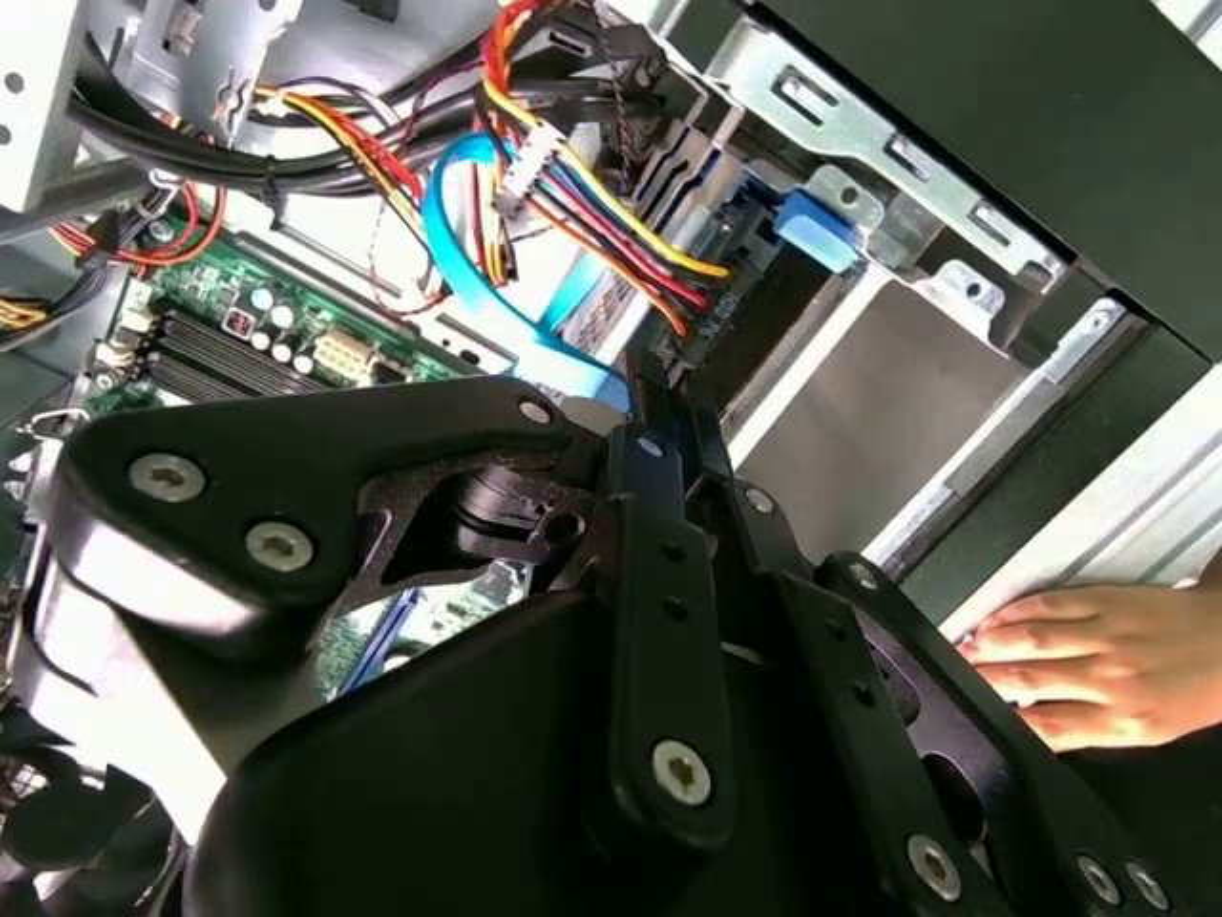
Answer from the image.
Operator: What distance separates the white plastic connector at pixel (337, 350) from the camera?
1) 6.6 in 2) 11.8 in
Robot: 2
